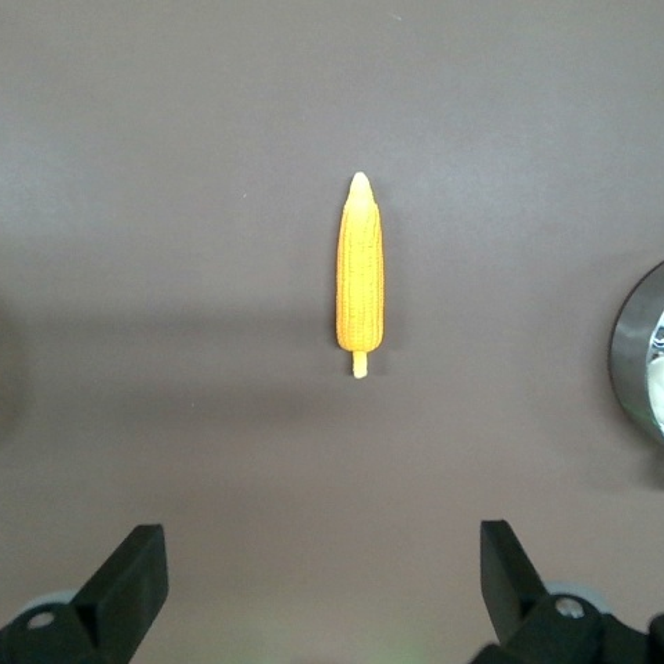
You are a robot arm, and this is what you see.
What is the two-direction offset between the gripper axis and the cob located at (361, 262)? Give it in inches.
right 0.6 in, up 3.5 in

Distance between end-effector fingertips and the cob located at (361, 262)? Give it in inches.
roughly 15.5 in

